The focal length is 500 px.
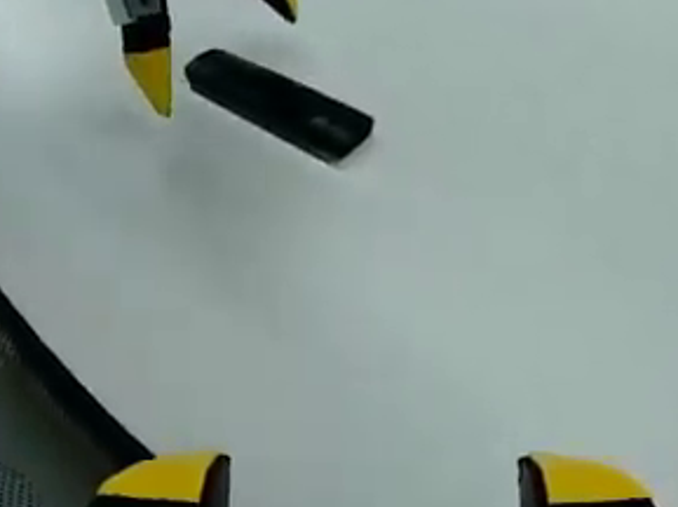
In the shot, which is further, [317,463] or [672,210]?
[672,210]

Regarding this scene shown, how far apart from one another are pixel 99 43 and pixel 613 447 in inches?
19.30

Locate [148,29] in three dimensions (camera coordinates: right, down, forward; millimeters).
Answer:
(-114, -130, 255)

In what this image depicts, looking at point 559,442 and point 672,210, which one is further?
point 672,210

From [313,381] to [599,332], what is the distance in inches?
5.64

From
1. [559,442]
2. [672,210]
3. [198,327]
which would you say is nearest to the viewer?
[559,442]

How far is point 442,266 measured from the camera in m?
0.248

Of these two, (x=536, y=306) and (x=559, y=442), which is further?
(x=536, y=306)

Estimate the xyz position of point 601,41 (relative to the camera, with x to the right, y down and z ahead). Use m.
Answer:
(0.240, -0.195, 0.377)

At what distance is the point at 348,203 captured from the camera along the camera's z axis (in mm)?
272

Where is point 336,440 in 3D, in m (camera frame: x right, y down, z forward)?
(-0.002, 0.079, 0.200)

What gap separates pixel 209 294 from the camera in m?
0.241

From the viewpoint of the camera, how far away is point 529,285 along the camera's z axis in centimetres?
23.9

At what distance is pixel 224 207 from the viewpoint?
0.894ft

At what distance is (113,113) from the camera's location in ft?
1.069

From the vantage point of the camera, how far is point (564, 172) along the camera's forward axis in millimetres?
283

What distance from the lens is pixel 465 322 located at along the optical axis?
0.229 m

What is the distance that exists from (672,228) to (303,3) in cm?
35.3

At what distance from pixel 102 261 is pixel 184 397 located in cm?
9.6

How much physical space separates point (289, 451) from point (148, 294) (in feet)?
0.356

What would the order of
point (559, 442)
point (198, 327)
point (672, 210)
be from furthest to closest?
point (672, 210) > point (198, 327) > point (559, 442)

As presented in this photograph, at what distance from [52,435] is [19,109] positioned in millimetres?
282

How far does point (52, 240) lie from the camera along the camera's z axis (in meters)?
0.262
